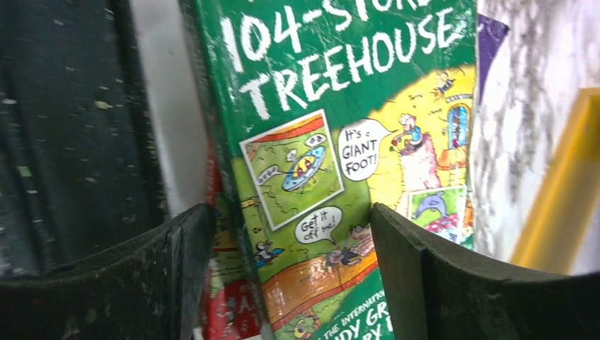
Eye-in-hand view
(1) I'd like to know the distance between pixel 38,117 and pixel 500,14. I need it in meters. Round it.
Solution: Best guess: 0.36 meters.
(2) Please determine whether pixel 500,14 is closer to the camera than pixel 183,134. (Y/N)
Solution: N
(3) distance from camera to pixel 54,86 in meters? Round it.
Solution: The camera is 0.13 meters from pixel 54,86.
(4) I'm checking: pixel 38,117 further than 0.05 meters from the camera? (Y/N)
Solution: Y
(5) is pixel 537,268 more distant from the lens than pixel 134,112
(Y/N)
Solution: Y
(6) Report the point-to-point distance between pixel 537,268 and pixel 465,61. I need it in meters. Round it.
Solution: I'd say 0.40 meters.
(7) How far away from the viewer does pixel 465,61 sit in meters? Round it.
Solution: Looks like 0.15 meters.
